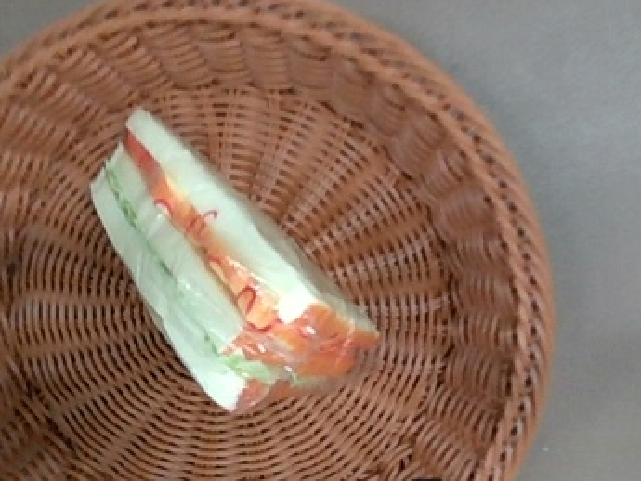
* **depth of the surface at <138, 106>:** 0.344m
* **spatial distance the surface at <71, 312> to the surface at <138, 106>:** 0.107m
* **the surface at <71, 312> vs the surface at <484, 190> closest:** the surface at <484, 190>
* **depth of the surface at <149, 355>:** 0.356m
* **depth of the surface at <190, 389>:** 0.355m
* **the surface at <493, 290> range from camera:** 0.320m
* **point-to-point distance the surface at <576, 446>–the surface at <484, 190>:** 0.158m
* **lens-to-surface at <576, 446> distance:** 0.372m
